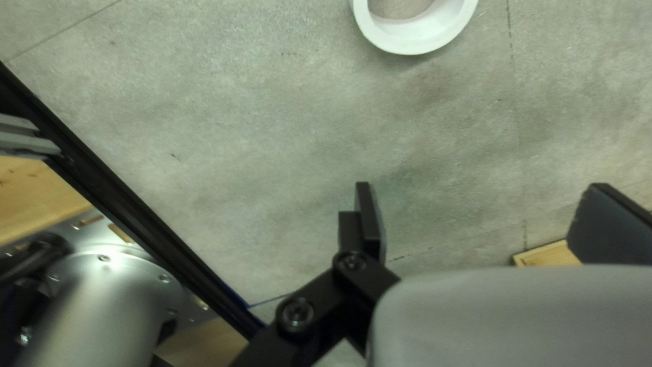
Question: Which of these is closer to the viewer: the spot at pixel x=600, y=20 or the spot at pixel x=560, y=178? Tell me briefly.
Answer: The spot at pixel x=600, y=20, I think.

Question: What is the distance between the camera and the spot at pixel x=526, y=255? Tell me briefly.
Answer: It's about 379 mm away.

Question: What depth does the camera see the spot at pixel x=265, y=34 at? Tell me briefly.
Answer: That's 230 mm.

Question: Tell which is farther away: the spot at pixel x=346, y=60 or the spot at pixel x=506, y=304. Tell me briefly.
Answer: It would be the spot at pixel x=346, y=60.

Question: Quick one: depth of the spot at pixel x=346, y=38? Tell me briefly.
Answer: About 235 mm.

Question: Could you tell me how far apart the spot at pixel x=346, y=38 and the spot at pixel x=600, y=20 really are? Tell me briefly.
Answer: The distance is about 169 mm.

